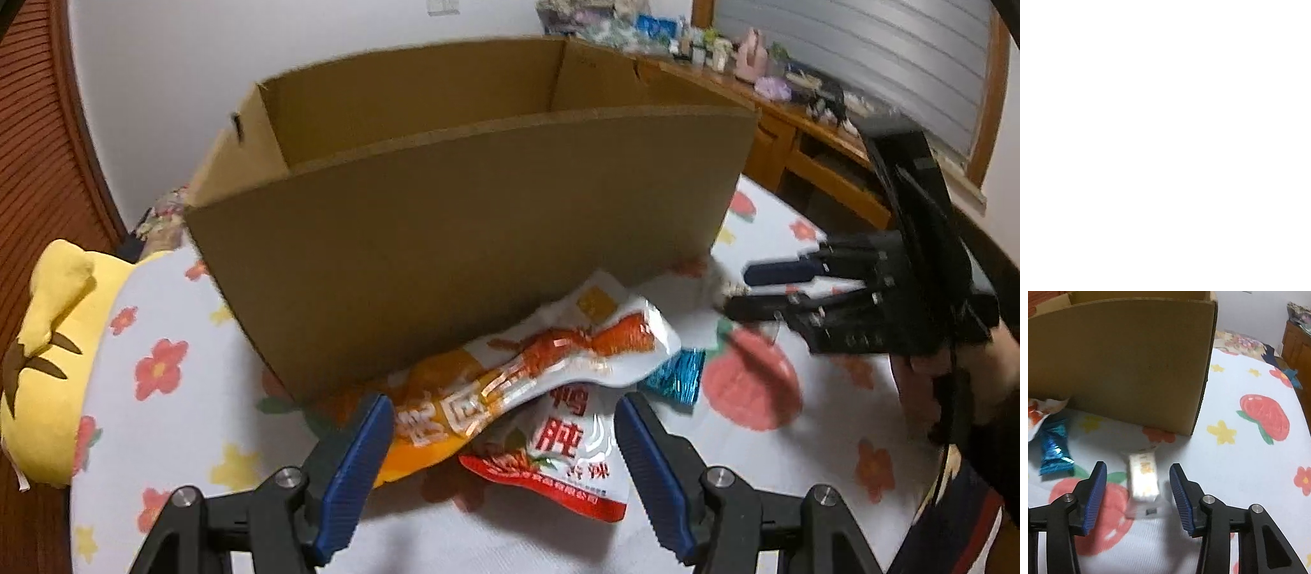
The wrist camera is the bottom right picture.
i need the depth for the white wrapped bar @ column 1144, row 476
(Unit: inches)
About 4.9 inches from the camera.
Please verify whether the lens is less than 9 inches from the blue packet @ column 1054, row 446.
Yes.
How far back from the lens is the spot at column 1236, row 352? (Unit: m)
0.944 meters.
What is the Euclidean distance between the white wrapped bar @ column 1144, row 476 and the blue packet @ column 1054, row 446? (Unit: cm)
They're about 9.2 centimeters apart.
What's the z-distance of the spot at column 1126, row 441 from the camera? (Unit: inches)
The camera is 6.3 inches from the spot at column 1126, row 441.
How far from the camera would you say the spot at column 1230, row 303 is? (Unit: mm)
It's roughly 1380 millimeters from the lens.
